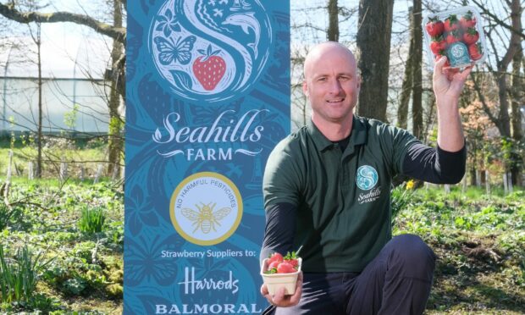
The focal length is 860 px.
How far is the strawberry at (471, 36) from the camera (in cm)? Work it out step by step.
Edge pixels: (470, 27), (470, 45)
Physical size: about 7.1 cm
Size in the image = 45 - 27 = 18 px
Depth = focal length * physical size / size in the image = 860 * 7.1 / 18 = 339.2 cm
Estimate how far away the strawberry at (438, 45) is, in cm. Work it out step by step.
Edge pixels: (435, 37), (441, 54)
Physical size: about 7.2 cm
Size in the image = sqrt((441 - 435)^2 + (54 - 37)^2) = 18 px
Depth = focal length * physical size / size in the image = 860 * 7.2 / 18 = 344.0 cm
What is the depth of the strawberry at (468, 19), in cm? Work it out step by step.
Edge pixels: (468, 11), (468, 27)
Physical size: about 6.5 cm
Size in the image = 27 - 11 = 16 px
Depth = focal length * physical size / size in the image = 860 * 6.5 / 16 = 349.4 cm
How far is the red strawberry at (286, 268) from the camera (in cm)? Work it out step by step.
Edge pixels: (276, 268), (297, 268)
Physical size: about 7.1 cm
Size in the image = 297 - 276 = 21 px
Depth = focal length * physical size / size in the image = 860 * 7.1 / 21 = 290.8 cm
